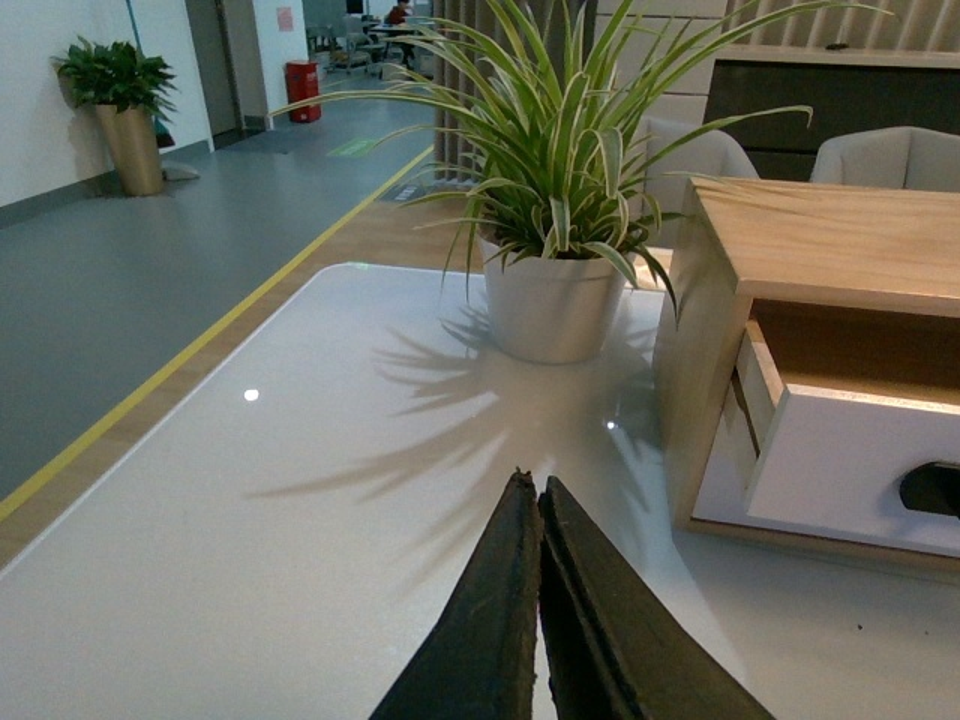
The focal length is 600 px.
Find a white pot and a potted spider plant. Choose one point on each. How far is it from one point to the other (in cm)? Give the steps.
White pot: pixel (551, 308), depth ~ 62.5 cm
Potted spider plant: pixel (558, 164), depth ~ 55.1 cm
Difference across the image ~ 12.6 cm
Depth difference = 62.5 - 55.1 = 7.4 cm
Total distance = sqrt(difference across the image**2 + depth difference**2) = sqrt(12.6**2 + 7.4**2) = 14.6 cm
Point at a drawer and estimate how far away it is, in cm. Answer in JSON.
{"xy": [845, 398], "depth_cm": 27.0}
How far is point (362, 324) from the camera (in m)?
0.76
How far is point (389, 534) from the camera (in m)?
0.46
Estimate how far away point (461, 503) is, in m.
0.49
